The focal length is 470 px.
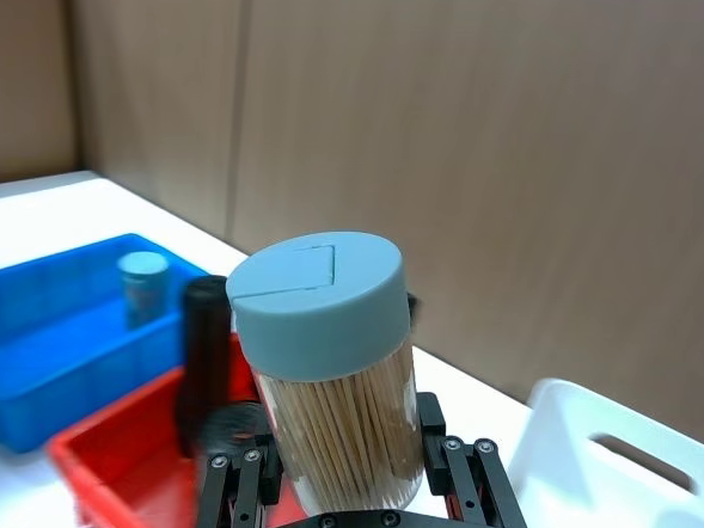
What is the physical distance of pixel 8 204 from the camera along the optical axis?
71.8 centimetres

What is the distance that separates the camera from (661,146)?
40.5 cm

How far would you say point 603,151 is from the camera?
429 millimetres

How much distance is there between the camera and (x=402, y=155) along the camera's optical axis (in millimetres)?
537

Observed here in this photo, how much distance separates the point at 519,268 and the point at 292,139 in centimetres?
32.4

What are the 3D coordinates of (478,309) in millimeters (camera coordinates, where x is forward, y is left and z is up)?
(547, -146, -53)

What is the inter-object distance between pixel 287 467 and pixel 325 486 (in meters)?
0.014

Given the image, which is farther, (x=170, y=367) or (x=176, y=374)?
(x=170, y=367)

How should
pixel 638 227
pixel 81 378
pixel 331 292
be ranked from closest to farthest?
pixel 331 292 → pixel 81 378 → pixel 638 227

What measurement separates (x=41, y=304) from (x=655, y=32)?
0.635 meters

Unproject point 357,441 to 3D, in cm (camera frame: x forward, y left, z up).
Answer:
(12.1, -0.1, -4.6)

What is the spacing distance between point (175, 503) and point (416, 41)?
1.585ft

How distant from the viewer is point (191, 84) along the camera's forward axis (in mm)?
675

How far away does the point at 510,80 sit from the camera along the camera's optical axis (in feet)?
1.482

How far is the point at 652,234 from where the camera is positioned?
1.407 ft

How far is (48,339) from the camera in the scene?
0.488m

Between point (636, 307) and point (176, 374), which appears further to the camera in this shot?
point (636, 307)

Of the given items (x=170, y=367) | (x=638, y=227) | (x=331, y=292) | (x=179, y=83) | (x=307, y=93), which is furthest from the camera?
(x=179, y=83)

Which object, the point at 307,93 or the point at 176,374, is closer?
the point at 176,374

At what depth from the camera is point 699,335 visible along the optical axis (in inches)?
17.05

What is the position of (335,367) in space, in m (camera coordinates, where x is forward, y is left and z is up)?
(0.109, 0.004, -0.024)

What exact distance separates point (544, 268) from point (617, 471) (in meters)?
0.195

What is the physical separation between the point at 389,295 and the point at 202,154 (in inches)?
26.27
